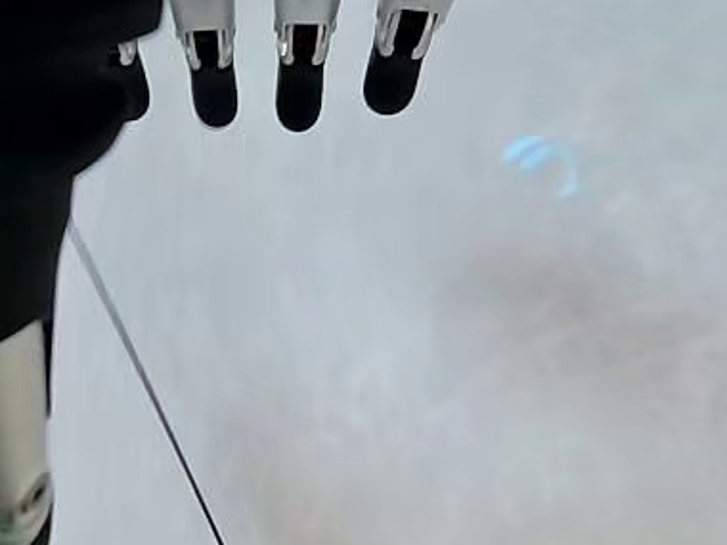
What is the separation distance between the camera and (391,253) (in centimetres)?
45.6

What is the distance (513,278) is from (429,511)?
0.602 ft

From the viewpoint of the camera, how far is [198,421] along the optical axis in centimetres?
56.7

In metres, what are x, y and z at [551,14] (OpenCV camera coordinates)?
(0.112, -0.158, 0.394)

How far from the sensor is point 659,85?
1.228 ft

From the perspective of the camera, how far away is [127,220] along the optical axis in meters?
0.586

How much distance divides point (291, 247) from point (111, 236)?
23.1 cm

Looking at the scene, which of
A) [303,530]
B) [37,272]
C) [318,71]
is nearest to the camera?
[37,272]

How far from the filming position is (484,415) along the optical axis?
0.439 meters

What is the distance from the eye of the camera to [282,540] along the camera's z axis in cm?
53.2

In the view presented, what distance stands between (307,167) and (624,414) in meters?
0.269

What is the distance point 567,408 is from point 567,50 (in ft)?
0.721

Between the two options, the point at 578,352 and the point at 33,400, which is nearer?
the point at 33,400

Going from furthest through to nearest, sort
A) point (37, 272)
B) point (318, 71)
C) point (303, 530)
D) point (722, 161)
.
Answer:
point (303, 530)
point (722, 161)
point (318, 71)
point (37, 272)

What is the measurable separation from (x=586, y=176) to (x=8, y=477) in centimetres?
37.8

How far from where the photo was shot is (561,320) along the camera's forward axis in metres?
0.410

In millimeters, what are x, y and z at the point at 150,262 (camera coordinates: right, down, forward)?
(-212, -9, 576)

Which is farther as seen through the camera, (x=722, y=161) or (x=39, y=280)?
(x=722, y=161)

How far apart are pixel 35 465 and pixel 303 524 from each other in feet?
1.583

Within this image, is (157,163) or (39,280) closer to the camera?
(39,280)

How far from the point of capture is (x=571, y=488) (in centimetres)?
41.8

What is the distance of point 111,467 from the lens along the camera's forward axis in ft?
2.085

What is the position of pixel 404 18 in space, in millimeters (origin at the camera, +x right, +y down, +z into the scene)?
(9, -58, 140)
